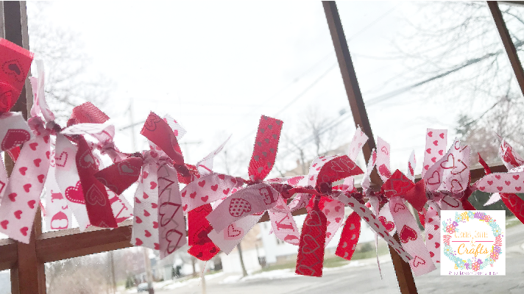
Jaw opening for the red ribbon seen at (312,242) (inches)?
That'd be about 0.9 inches.
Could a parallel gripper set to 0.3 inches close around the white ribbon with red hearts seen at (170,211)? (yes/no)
No.
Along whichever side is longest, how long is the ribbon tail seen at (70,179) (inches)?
3.3 inches.
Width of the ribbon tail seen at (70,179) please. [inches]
Roughly 0.8 inches.
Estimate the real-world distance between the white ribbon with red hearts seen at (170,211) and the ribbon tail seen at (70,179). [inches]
My estimate is 3.5 inches.
